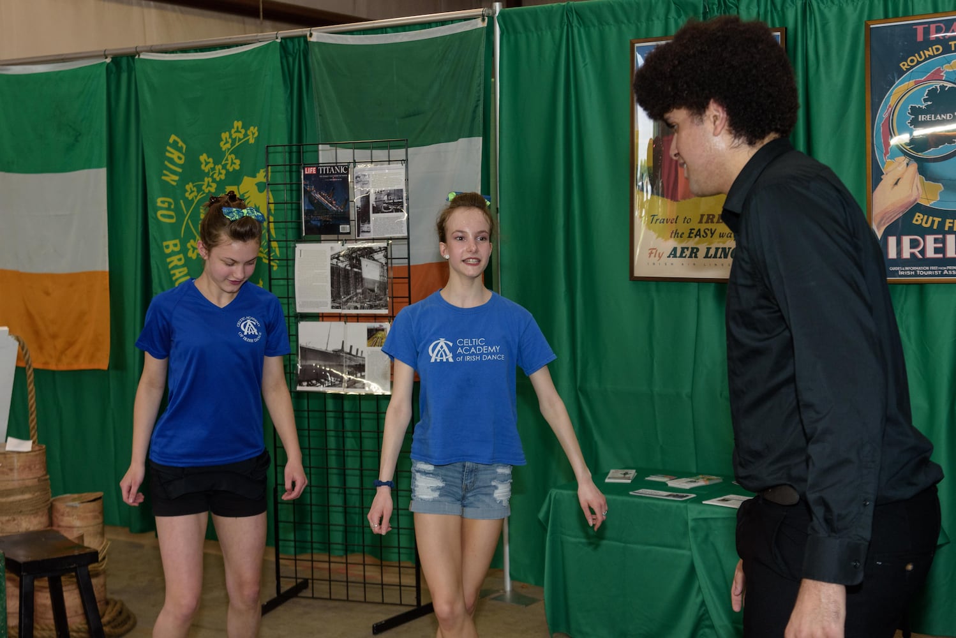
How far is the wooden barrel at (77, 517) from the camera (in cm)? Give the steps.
Opposite edges: (95, 492), (95, 548)
Real size ≈ 21.9 cm
Size in pixels = 548 − 492 = 56 px
Focal length ≈ 930 px
Distance from the camera = focal length × real size / size in pixels = 930 × 21.9 / 56 = 363.7 cm
